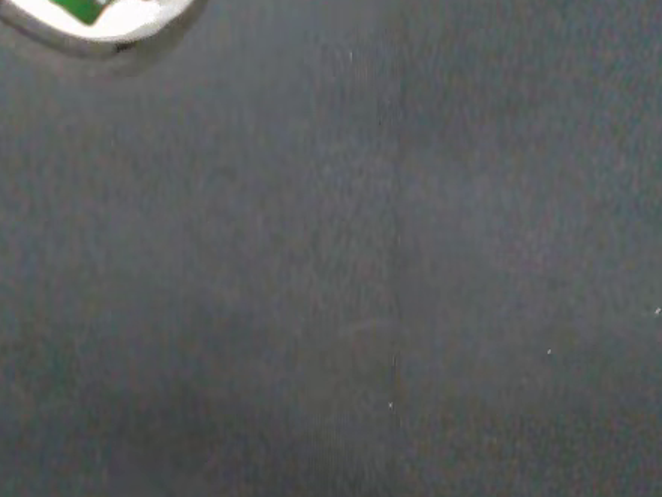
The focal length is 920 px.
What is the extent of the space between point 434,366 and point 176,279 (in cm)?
6.6

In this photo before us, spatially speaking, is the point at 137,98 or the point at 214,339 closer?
the point at 214,339

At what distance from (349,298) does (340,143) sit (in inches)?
1.79

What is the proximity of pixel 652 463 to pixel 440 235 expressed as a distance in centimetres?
7.5

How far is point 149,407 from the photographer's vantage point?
0.209 metres

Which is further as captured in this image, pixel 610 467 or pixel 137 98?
pixel 137 98

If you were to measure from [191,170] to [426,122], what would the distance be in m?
0.066

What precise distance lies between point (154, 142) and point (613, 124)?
0.418 ft

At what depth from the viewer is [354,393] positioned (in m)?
0.217

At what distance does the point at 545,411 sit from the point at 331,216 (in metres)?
0.072

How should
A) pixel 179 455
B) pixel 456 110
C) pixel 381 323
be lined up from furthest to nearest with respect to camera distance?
pixel 456 110
pixel 381 323
pixel 179 455

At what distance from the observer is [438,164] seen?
249 mm

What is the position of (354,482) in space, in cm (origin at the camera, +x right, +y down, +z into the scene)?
(0.5, 5.4, 20.8)

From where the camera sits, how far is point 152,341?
8.52 inches

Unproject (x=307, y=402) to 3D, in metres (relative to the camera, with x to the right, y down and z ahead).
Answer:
(-0.005, 0.036, 0.215)

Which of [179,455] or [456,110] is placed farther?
[456,110]

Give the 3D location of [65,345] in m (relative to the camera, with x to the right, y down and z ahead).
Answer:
(-0.062, 0.023, 0.213)

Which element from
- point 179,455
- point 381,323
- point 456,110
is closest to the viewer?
point 179,455

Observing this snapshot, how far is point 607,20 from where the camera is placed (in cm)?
28.0

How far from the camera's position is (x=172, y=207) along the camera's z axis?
0.233m

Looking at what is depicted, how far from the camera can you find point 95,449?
20.3 cm

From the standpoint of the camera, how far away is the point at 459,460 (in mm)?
214

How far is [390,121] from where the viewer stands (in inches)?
9.98
